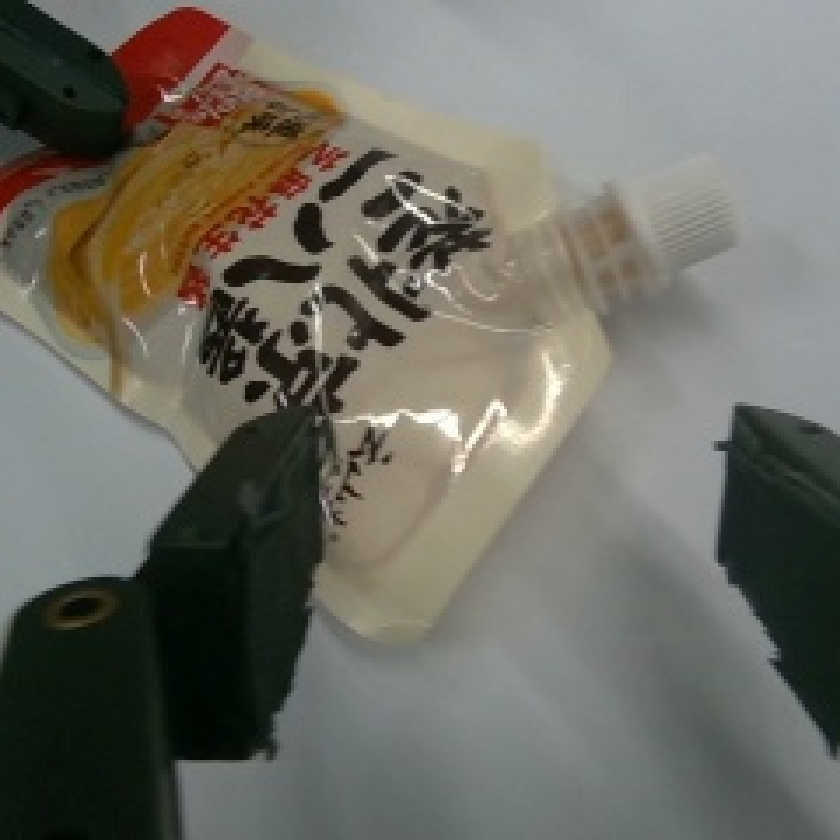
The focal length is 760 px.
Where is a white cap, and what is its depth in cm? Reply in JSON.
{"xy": [677, 201], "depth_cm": 13.5}
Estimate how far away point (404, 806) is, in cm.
12.2
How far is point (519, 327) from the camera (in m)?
0.133
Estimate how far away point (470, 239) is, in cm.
14.0
